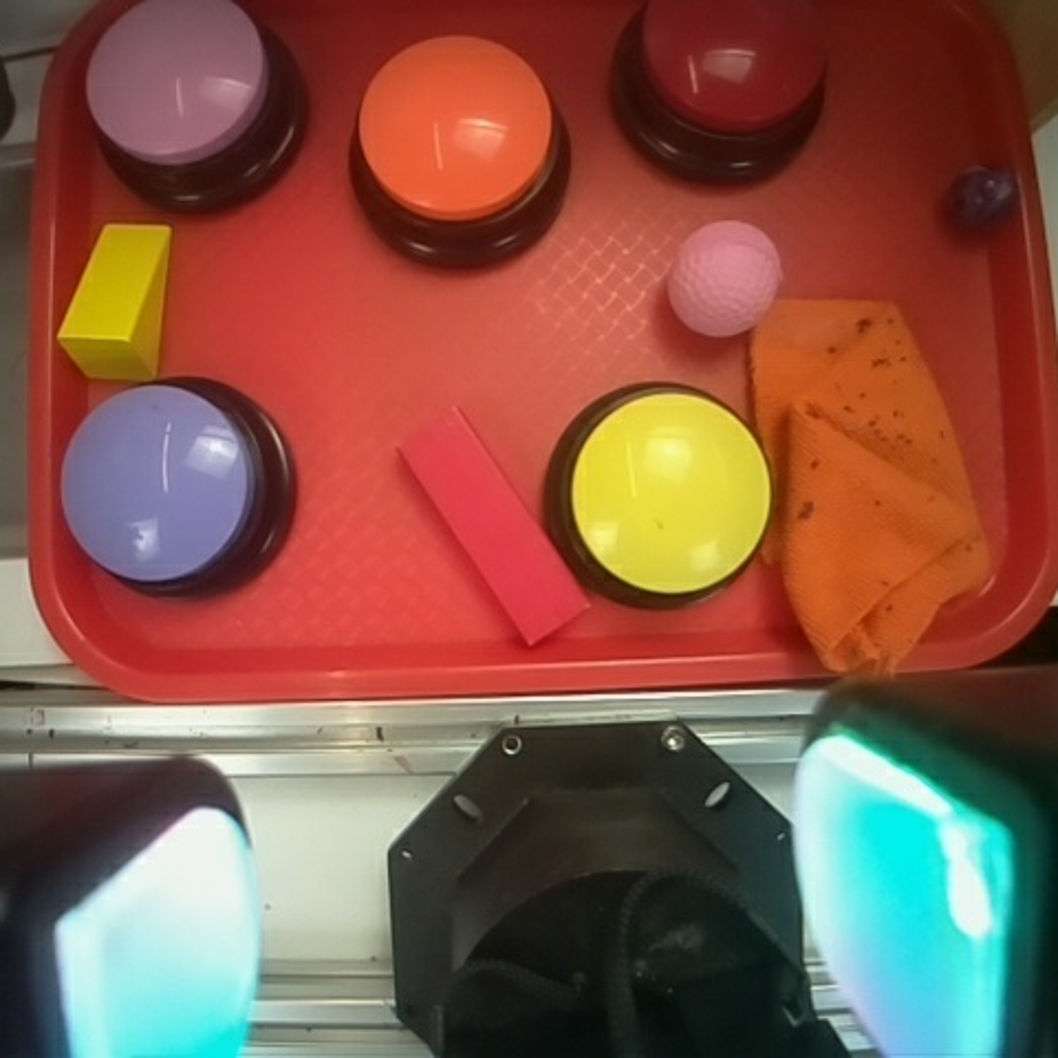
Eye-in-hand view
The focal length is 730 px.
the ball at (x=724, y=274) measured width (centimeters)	3.7
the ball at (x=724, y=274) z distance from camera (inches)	10.0
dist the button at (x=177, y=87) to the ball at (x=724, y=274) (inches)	8.3
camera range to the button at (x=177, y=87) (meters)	0.252
